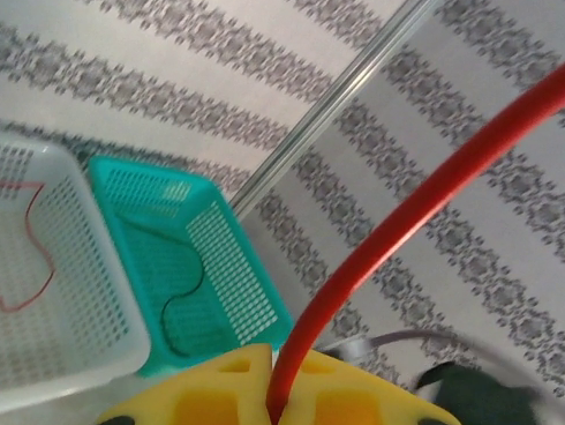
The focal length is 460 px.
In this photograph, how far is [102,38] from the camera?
57.7cm

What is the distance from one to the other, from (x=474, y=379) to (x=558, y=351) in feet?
1.569

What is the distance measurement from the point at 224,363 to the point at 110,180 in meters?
0.684

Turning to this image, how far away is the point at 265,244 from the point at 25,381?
1.961 feet

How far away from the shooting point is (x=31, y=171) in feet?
2.025

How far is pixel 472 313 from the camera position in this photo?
0.755m

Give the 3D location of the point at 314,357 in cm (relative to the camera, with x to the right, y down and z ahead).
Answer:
(0.6, 2.7, 8.4)

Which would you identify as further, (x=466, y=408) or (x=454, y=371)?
(x=454, y=371)

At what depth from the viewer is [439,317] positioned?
0.786 m

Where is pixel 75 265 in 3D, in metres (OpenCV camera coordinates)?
(-0.265, 0.067, 0.574)

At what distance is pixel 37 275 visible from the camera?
581 mm

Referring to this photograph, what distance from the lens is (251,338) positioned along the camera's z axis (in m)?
0.734

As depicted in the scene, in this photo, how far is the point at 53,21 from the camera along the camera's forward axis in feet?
1.729

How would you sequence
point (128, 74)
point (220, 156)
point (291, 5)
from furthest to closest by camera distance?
1. point (220, 156)
2. point (291, 5)
3. point (128, 74)

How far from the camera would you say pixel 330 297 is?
63 millimetres

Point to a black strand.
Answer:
(163, 321)

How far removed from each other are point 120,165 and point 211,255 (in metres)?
0.224

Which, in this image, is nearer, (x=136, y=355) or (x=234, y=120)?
(x=136, y=355)
